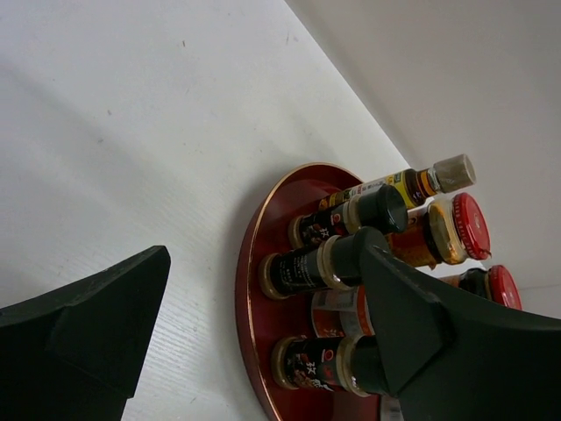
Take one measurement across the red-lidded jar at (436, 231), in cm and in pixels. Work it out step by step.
Actual span ~ 5.6 cm
Edge pixels: (430, 203), (444, 261)
Span in pixels = sqrt((444 - 430)**2 + (261 - 203)**2) = 60 px
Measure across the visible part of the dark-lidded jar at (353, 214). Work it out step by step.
Actual span ~ 10.5 cm
Edge pixels: (289, 225), (405, 206)
Span in pixels = sqrt((405 - 289)**2 + (225 - 206)**2) = 118 px
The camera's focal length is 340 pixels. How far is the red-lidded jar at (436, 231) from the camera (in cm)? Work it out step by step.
Depth = focal length * actual span / span in pixels = 340 * 5.6 / 60 = 31.7 cm
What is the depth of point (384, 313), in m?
0.118
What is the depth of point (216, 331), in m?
0.251
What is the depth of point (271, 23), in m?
0.425
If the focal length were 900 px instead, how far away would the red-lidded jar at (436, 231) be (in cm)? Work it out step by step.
Depth = focal length * actual span / span in pixels = 900 * 5.6 / 60 = 84.0 cm
